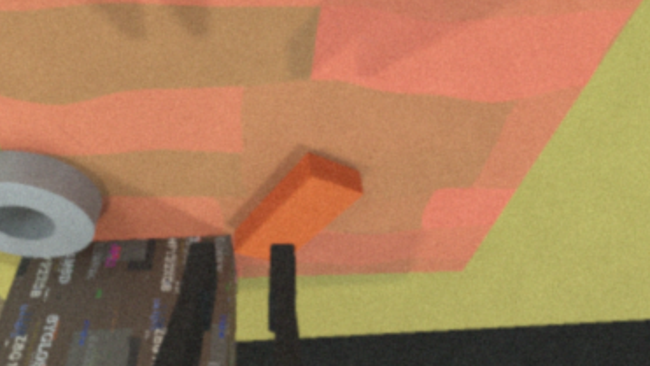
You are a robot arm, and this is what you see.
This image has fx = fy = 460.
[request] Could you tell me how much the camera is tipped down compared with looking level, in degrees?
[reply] 37
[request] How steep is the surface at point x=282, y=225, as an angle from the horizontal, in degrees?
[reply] 0
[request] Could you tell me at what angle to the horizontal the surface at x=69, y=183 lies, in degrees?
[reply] 90
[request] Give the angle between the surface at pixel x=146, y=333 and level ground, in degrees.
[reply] 90
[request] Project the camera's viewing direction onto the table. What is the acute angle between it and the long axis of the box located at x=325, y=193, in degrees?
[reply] 40
